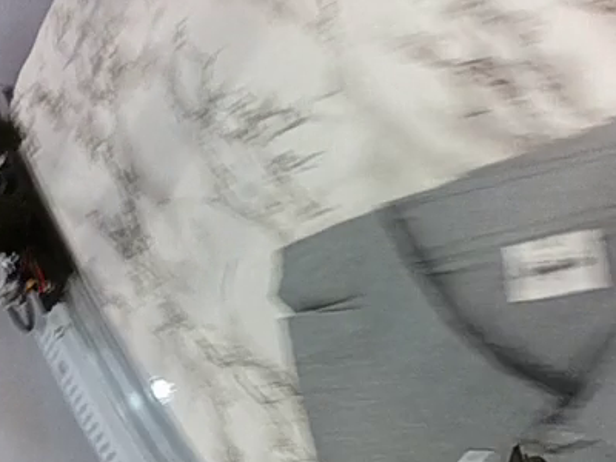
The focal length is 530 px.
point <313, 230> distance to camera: 29.4 cm
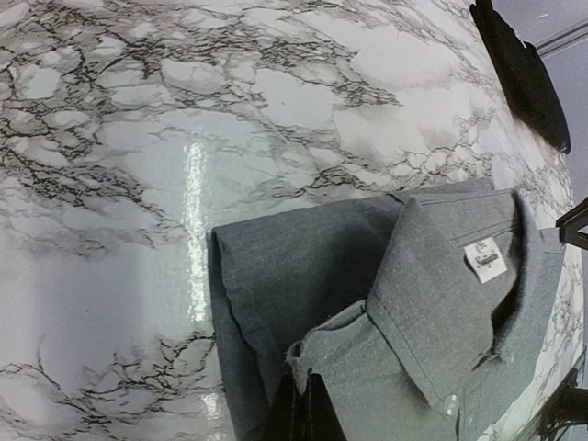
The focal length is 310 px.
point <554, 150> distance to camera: 44.9 cm
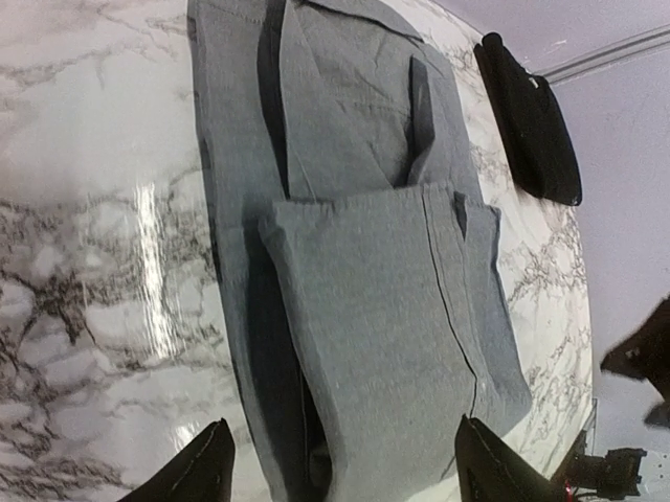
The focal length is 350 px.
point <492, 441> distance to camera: 7.4 cm
